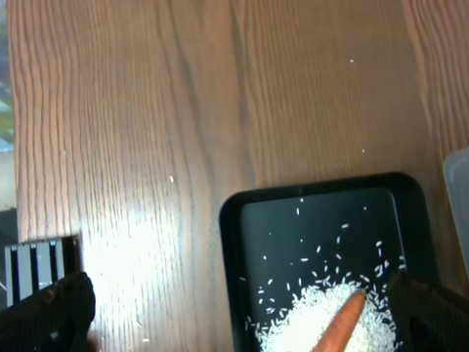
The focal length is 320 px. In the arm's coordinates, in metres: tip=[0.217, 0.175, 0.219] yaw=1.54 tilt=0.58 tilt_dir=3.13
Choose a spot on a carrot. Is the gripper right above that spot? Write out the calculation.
Carrot: at (345, 318)
Spot straight below the gripper: (239, 238)
Error right in the image ≈ 0.100 m
Error up in the image ≈ -0.071 m
Image right, in the arm's axes = (cos(yaw), sin(yaw)) = (cos(1.54), sin(1.54)) = (0.031, 1.000)
Image up, in the arm's axes = (-sin(yaw), cos(yaw)) = (-1.000, 0.031)
Move = error right * image right + error up * image up = 0.100 * (0.031, 1.000) + (-0.071) * (-1.000, 0.031) = (0.074, 0.098) m
New position = tip + move = (0.217, 0.175) + (0.074, 0.098) = (0.291, 0.273) m
Length of the move = sqrt(0.074^2 + 0.098^2) = 0.123 m
Lined up (within 0.02 m)? 0.123 >= 0.02, so no
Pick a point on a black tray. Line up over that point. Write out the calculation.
Black tray: at (246, 243)
Spot straight below the gripper: (239, 238)
Error right in the image ≈ 0.007 m
Error up in the image ≈ -0.006 m
Image right, in the arm's axes = (cos(yaw), sin(yaw)) = (cos(1.54), sin(1.54)) = (0.031, 1.000)
Image up, in the arm's axes = (-sin(yaw), cos(yaw)) = (-1.000, 0.031)
Move = error right * image right + error up * image up = 0.007 * (0.031, 1.000) + (-0.006) * (-1.000, 0.031) = (0.006, 0.007) m
New position = tip + move = (0.217, 0.175) + (0.006, 0.007) = (0.223, 0.182) m
Length of the move = sqrt(0.006^2 + 0.007^2) = 0.009 m
Lined up before moving (within 0.02 m)? 0.009 < 0.02, so yes
